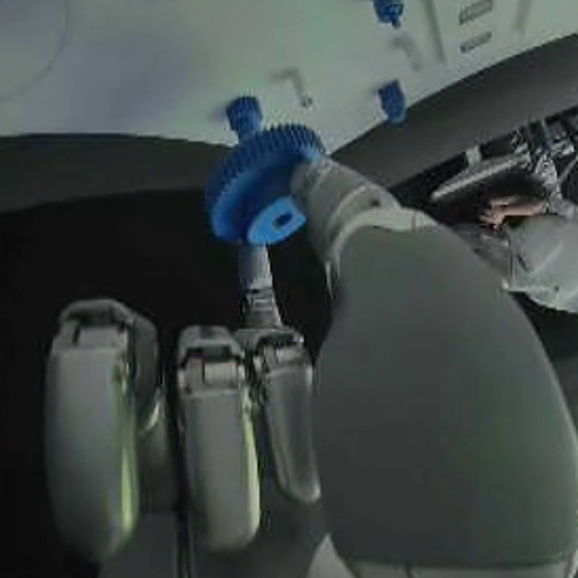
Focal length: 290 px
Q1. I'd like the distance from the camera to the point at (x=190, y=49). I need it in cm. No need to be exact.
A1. 12 centimeters, roughly.

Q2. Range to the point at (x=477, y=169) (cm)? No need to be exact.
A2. Roughly 125 centimeters.

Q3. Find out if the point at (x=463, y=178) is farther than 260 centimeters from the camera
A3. No.

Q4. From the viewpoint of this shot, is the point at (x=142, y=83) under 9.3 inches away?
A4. Yes.

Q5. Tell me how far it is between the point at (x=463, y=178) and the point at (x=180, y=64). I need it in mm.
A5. 1597 millimeters or so.

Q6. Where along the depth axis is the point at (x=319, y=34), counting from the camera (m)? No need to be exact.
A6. 0.14 meters from the camera.

